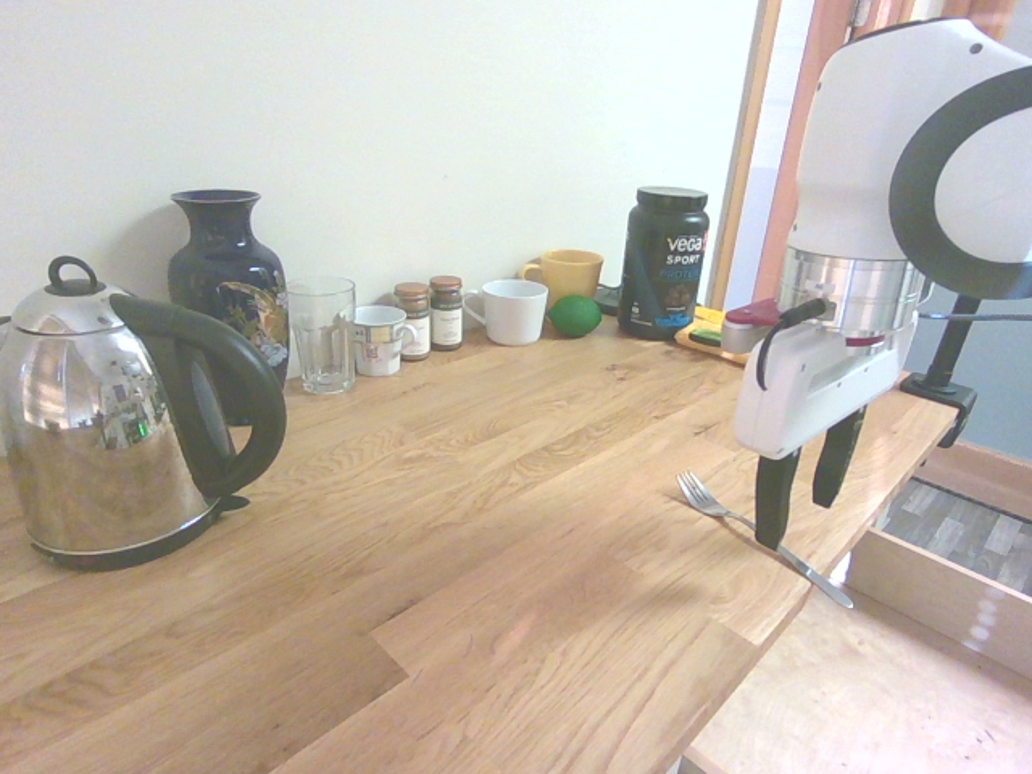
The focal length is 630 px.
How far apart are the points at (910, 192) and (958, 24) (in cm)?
12.5
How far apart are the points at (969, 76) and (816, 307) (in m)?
0.14
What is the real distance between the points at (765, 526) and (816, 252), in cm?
21.0
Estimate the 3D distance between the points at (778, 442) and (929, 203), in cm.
16.6
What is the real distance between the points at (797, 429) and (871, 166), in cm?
16.5
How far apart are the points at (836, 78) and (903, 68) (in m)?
0.04
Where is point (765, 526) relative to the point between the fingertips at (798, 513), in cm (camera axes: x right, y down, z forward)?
-4.0, 0.4, -3.0
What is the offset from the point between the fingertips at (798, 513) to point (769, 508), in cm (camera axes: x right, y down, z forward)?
-4.0, -1.2, -4.1
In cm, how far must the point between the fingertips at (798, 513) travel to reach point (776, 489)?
7.4
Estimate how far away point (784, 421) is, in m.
0.40
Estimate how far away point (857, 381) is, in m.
0.46
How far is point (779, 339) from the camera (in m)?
0.39
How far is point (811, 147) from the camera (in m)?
0.40
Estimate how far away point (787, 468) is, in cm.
44.6
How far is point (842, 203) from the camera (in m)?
0.39
